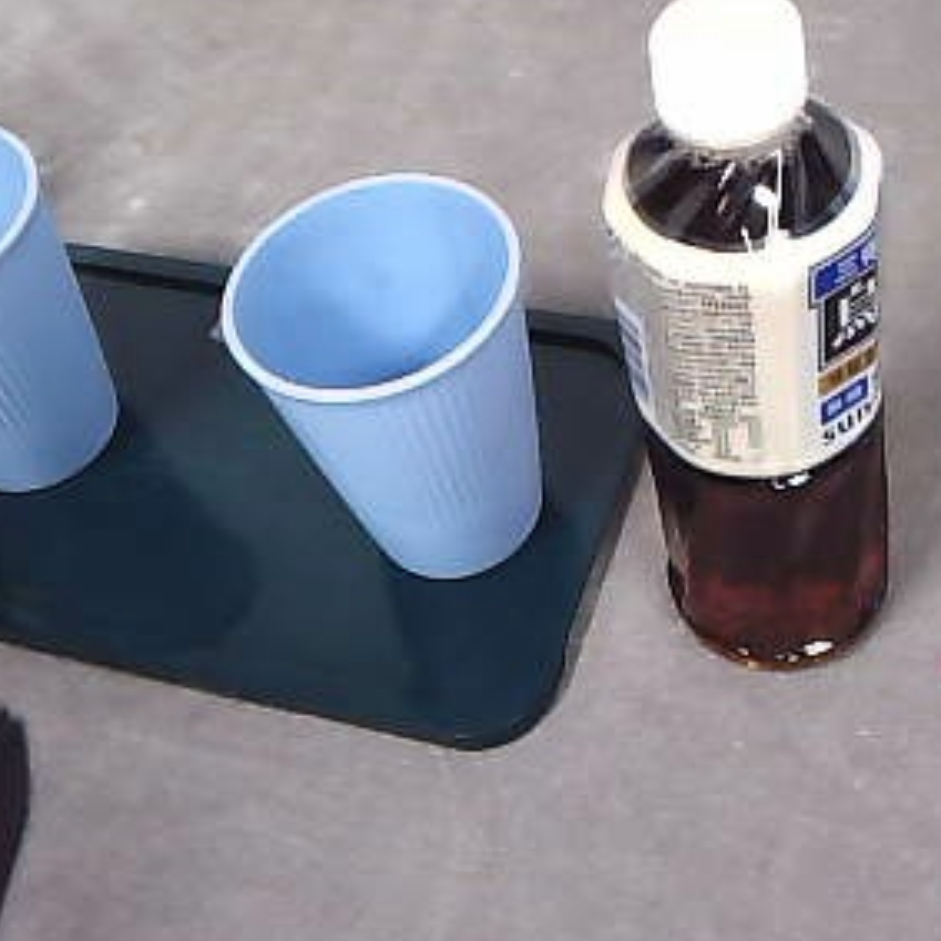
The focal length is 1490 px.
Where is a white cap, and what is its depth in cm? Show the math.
Position in the image: (726, 44)
Edge pixels: (650, 66), (806, 66)
Size in pixels = 806 - 650 = 156 px
Actual size ~ 3.1 cm
Depth = focal length * actual size / size in pixels = 1490 * 3.1 / 156 = 29.6 cm
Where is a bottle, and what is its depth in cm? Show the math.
Position in the image: (743, 204)
Edge pixels: (619, 328), (875, 323)
Size in pixels = sqrt((875 - 619)**2 + (328 - 323)**2) = 256 px
Actual size ~ 5.7 cm
Depth = focal length * actual size / size in pixels = 1490 * 5.7 / 256 = 33.2 cm
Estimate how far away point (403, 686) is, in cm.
44.2
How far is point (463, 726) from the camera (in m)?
0.431
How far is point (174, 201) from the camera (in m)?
0.598
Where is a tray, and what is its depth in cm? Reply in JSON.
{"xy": [201, 563], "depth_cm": 48.2}
